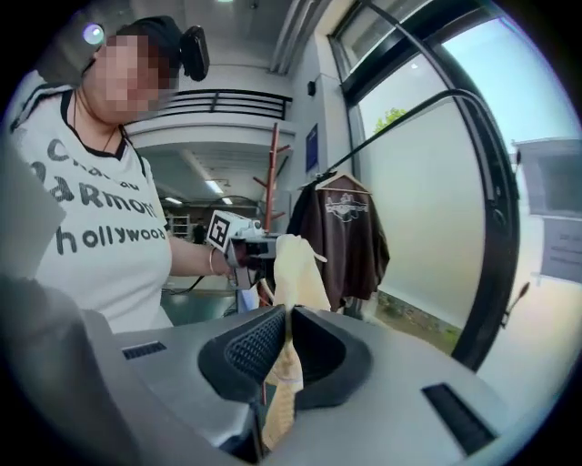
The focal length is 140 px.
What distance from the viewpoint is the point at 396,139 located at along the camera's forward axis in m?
0.726

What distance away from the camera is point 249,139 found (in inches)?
71.15

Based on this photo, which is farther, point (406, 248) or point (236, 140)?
point (236, 140)

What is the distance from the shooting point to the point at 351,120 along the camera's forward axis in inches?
41.09

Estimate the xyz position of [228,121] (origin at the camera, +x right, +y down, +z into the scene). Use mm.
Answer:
(-945, -1762, 1610)

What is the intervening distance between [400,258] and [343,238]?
469 millimetres

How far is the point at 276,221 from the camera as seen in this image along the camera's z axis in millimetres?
2160

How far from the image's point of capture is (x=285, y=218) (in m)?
2.151

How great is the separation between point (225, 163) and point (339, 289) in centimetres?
358.9

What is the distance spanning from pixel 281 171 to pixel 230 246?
3.017 meters

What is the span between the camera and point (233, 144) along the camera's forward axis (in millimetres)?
1805

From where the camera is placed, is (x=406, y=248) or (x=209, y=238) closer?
(x=209, y=238)

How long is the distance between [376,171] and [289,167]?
1567mm

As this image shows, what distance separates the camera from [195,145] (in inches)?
66.38

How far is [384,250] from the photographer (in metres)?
0.809

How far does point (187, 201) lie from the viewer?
14.488 ft

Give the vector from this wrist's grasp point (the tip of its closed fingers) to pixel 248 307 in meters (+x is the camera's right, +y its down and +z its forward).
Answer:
(-0.211, 0.302, 0.540)

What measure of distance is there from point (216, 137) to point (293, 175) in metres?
1.329

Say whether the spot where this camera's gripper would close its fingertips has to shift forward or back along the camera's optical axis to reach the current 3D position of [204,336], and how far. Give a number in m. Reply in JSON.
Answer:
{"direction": "back", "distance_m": 0.050}

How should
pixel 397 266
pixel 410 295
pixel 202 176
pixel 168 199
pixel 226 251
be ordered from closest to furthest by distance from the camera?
pixel 226 251 → pixel 410 295 → pixel 397 266 → pixel 202 176 → pixel 168 199

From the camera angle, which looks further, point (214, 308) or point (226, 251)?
point (214, 308)

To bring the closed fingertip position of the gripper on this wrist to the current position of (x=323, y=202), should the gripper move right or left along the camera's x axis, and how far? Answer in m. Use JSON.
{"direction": "right", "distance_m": 0.179}

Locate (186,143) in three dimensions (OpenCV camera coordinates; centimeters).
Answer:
(-162.1, -147.0, 158.3)

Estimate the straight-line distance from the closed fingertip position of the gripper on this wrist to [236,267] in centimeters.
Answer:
17.0

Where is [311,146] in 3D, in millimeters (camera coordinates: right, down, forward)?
(215, -978, 1300)

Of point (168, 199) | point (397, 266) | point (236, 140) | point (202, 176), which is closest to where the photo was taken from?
point (397, 266)

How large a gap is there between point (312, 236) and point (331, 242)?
103mm
